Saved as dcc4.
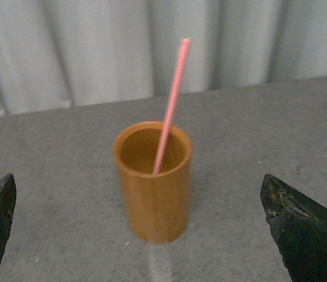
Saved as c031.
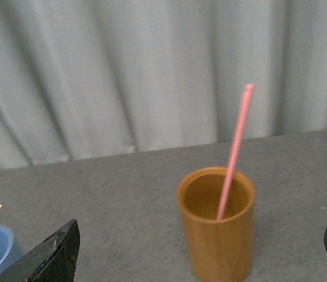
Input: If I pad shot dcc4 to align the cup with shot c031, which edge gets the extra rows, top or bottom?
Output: top
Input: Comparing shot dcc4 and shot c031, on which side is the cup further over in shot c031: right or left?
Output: right
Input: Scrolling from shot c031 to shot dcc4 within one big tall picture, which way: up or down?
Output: down
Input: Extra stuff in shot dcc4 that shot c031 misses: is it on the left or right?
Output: right
